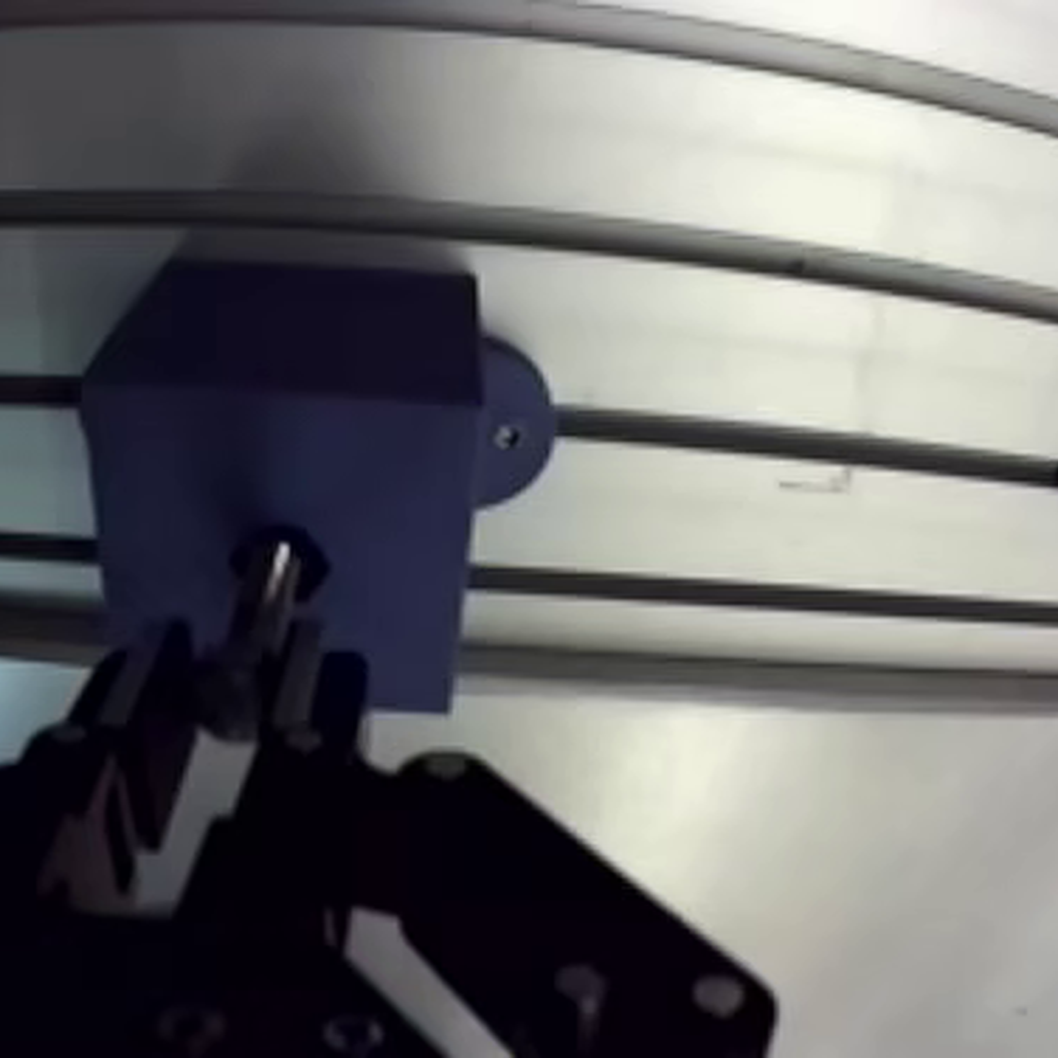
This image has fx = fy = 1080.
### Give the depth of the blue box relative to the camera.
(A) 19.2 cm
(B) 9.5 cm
A

